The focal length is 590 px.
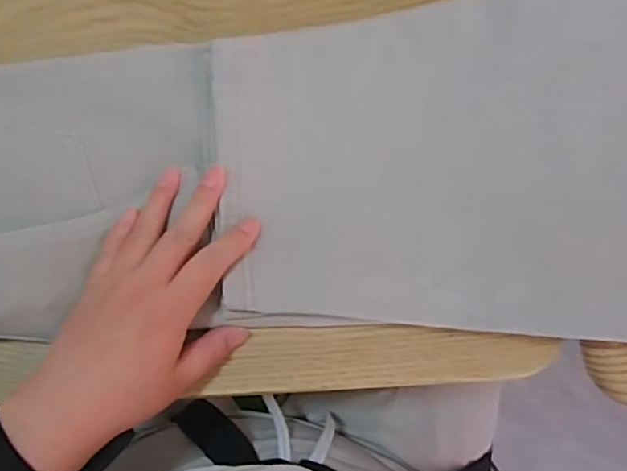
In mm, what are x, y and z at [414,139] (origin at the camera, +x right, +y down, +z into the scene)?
(52, -51, 356)

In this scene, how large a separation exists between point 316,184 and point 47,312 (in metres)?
0.17

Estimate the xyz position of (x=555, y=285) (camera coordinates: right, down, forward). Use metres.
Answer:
(0.126, 0.030, 0.353)

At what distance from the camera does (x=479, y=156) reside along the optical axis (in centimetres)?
35.7

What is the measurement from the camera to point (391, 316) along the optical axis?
352 mm

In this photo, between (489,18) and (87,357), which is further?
(489,18)

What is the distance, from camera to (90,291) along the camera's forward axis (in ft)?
1.03

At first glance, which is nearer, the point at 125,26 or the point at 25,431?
the point at 25,431

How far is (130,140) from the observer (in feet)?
1.12

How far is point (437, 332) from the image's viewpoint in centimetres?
36.9

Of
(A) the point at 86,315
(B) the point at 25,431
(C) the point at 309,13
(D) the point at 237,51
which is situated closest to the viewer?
(B) the point at 25,431

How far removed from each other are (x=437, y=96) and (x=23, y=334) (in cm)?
27.0

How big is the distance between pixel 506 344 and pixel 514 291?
3.9 cm

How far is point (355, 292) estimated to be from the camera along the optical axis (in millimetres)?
350

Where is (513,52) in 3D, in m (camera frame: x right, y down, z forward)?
(0.099, -0.093, 0.350)

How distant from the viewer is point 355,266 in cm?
35.1

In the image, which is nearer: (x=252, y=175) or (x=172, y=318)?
(x=172, y=318)

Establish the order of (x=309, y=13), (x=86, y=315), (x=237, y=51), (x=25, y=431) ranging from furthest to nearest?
1. (x=309, y=13)
2. (x=237, y=51)
3. (x=86, y=315)
4. (x=25, y=431)

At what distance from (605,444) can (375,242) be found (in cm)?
93.6

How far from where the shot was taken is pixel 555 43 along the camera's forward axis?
34.7 centimetres

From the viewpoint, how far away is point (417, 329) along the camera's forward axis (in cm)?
36.8

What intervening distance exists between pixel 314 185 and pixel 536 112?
0.12m

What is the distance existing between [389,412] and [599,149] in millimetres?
289
